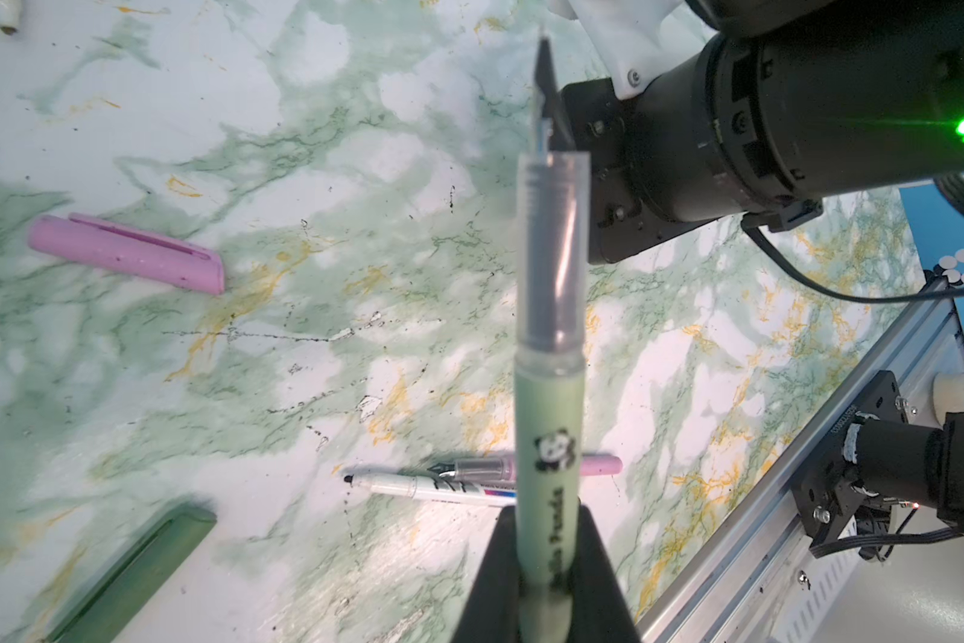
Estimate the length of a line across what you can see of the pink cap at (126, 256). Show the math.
Physical span ≈ 1.8 cm
Edges: (123, 272), (134, 228)
Span in pixels = sqrt((134 - 123)^2 + (272 - 228)^2) = 45 px
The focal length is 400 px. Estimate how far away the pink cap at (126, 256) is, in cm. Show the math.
Distance = focal length * physical span / span in pixels = 400 * 1.8 / 45 = 16.0 cm
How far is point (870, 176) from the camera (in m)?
0.106
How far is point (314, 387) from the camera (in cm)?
19.0
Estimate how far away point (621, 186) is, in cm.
16.1
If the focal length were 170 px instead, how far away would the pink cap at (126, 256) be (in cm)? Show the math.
Distance = focal length * physical span / span in pixels = 170 * 1.8 / 45 = 6.8 cm
